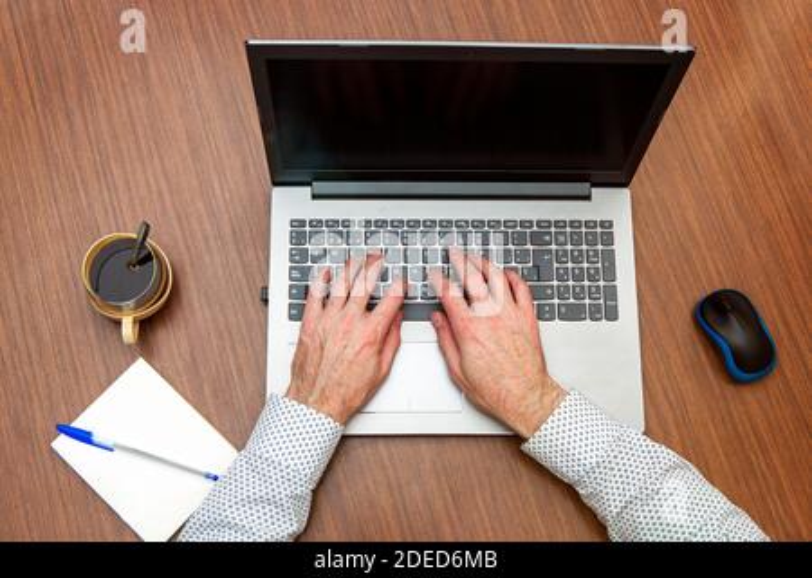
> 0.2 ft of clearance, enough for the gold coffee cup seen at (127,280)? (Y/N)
N
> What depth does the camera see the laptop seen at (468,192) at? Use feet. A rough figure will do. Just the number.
4
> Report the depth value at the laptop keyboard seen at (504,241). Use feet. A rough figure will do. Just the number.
4
